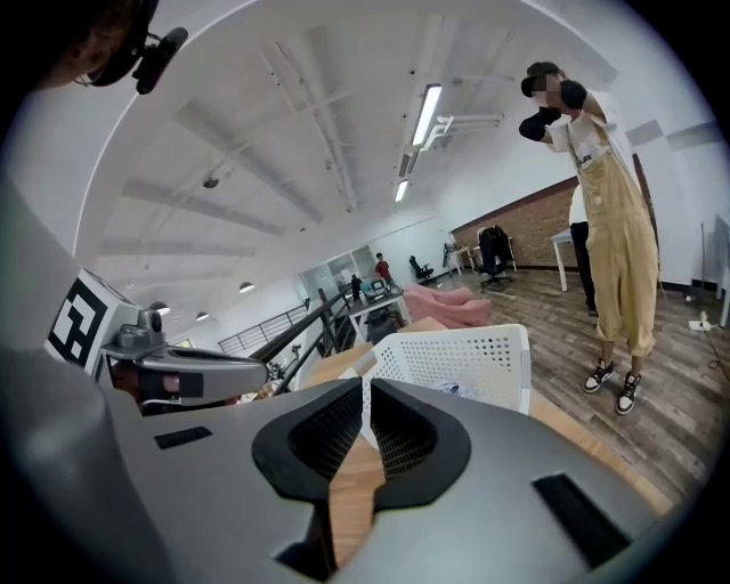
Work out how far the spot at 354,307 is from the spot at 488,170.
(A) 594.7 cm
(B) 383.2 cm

B

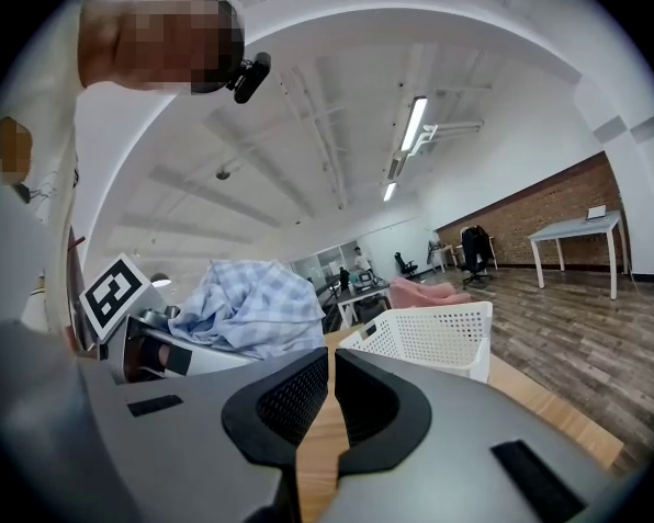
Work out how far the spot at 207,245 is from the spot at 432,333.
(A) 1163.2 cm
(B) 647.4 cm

B

